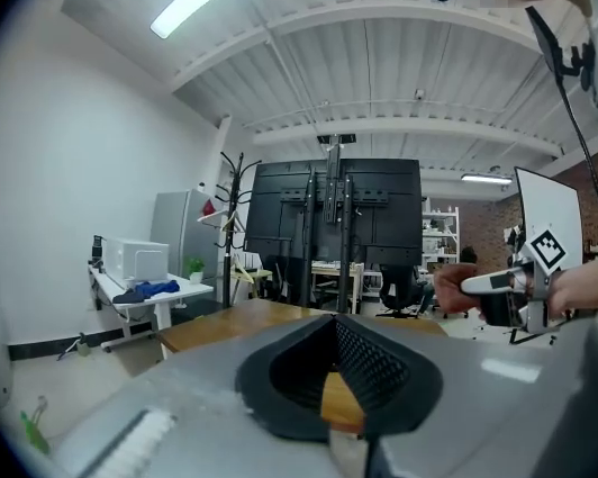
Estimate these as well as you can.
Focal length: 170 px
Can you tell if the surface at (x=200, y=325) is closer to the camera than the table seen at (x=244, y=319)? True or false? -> True.
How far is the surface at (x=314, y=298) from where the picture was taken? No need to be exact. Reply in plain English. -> Seen from the camera, the surface at (x=314, y=298) lies at a depth of 1.75 meters.
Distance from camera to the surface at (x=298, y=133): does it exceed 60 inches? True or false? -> True.
